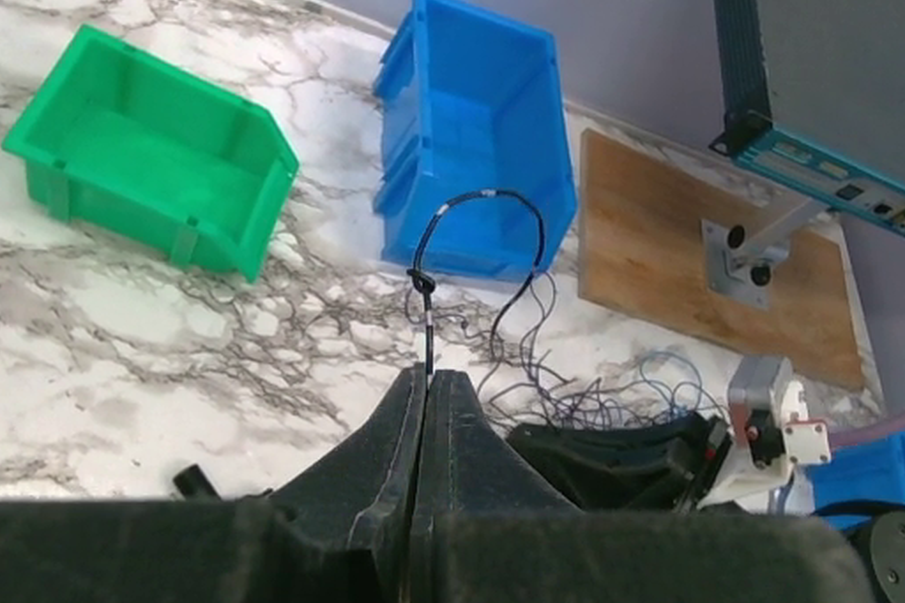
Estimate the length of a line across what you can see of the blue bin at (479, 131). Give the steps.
Actual size ≈ 25.4 cm
Opposite edges: (475, 7), (475, 278)
Size in the image = 278 - 7 = 271 px
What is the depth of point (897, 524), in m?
0.328
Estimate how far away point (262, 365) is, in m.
0.543
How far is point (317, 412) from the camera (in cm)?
54.9
